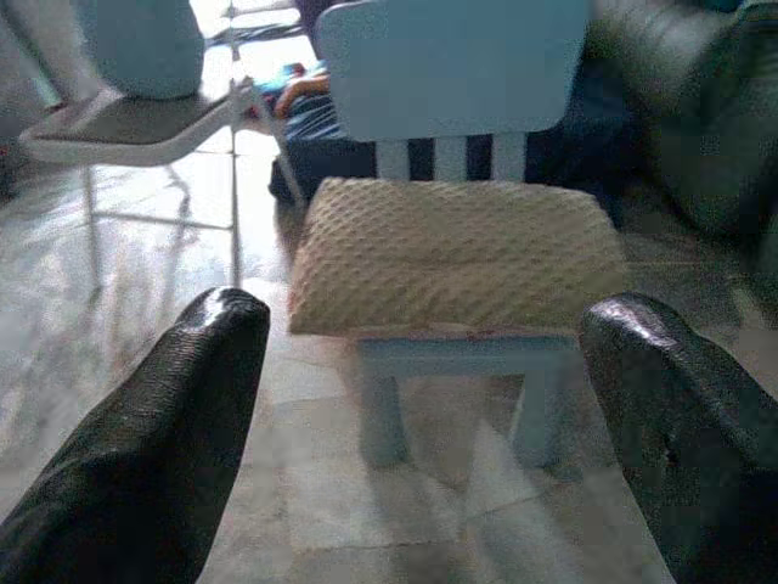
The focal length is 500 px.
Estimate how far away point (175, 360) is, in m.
0.072
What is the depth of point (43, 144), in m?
0.933
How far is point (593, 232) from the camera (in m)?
0.641
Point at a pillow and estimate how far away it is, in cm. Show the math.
Position in the image: (144, 43)
Opposite edges: (86, 49), (203, 49)
Apparent span = 203 - 86 = 117 px
Actual span ~ 23.4 cm
Distance from the camera = focal length * actual span / apparent span = 500 * 23.4 / 117 = 100.0 cm
